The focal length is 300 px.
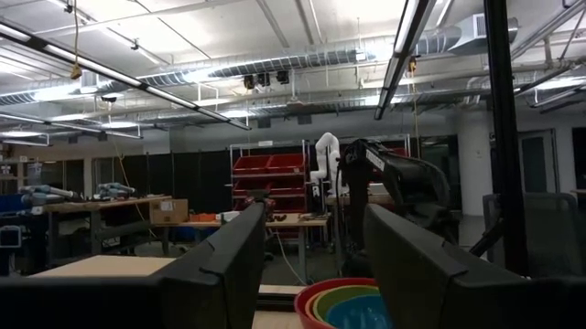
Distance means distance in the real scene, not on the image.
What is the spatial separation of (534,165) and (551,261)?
416.4cm

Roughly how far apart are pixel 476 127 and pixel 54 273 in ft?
18.53

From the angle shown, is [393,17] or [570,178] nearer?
[393,17]

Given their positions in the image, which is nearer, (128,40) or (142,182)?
(128,40)

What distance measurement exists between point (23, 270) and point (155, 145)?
8.758ft

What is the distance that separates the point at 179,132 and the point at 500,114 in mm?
5322

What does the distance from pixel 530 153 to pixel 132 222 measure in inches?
239.80

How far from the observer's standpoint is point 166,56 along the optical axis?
369.8 centimetres

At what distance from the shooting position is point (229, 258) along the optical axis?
2.56 inches

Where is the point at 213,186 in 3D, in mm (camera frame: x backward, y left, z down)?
(-4666, 1280, 312)

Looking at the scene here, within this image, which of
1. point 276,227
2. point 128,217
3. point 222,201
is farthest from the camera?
point 222,201

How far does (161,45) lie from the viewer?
348.2 cm

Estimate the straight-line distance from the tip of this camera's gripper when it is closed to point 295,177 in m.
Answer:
3.86

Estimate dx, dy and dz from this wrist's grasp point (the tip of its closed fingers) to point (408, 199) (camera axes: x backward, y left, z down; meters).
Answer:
(-0.396, -0.184, 0.037)

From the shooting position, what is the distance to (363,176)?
0.77m

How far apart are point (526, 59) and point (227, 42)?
3.78 m

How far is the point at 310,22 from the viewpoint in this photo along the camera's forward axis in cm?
317.6

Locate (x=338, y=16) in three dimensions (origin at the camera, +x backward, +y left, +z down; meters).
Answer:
(-3.107, -0.455, -1.586)

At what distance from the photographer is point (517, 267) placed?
683 millimetres

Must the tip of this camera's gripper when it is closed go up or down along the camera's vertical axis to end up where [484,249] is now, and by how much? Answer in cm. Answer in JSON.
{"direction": "down", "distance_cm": 17.8}

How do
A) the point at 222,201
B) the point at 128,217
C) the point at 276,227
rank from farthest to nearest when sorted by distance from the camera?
1. the point at 222,201
2. the point at 128,217
3. the point at 276,227

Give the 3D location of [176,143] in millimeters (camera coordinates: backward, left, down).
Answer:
(-5275, 2121, -431)

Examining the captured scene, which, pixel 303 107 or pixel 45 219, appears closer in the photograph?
pixel 45 219

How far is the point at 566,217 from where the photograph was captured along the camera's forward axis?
5.122ft

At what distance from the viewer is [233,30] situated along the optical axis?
328.0cm

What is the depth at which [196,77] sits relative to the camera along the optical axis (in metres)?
3.79

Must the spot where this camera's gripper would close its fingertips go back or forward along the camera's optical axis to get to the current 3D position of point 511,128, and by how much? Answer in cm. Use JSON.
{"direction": "forward", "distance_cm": 54.2}
